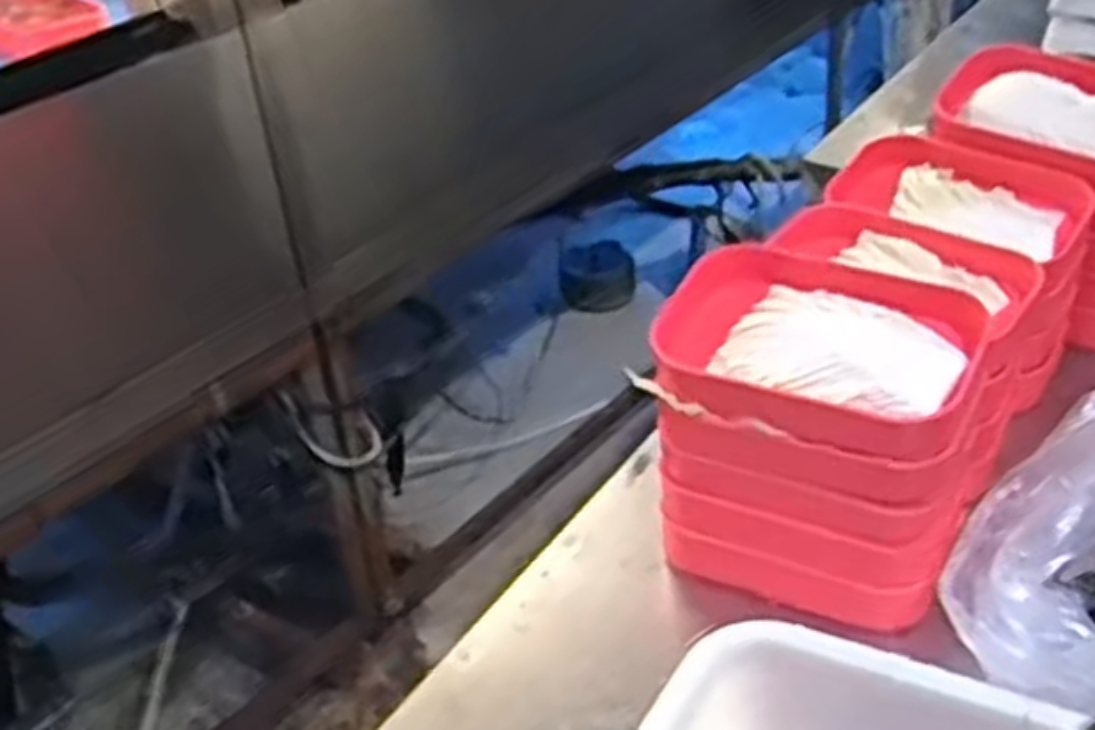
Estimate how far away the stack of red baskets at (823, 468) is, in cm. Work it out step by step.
Edges: (818, 261), (820, 619)
Actual size ≈ 22.3 cm
Size in the image = √((820 - 818)² + (619 - 261)²) = 358 px
Focal length ≈ 1300 px
Depth = focal length × actual size / size in the image = 1300 × 22.3 / 358 = 81.0 cm
